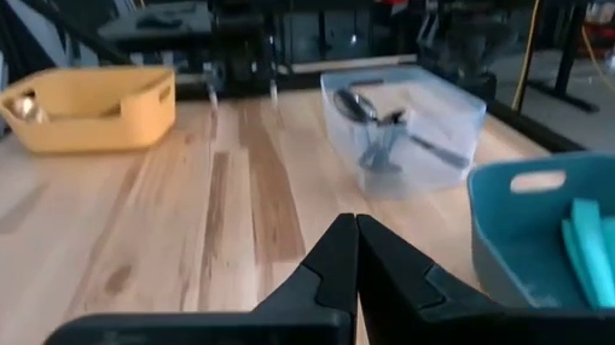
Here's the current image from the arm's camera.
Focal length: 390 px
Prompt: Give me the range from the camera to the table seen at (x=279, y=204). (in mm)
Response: Looks like 406 mm.

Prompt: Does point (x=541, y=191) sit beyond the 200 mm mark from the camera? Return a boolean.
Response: True

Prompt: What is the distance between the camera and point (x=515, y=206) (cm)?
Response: About 30.3 cm.

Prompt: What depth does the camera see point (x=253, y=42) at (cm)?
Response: That's 68.3 cm.

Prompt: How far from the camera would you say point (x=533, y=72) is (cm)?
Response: Its depth is about 337.5 cm.

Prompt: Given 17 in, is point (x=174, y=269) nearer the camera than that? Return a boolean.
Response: True

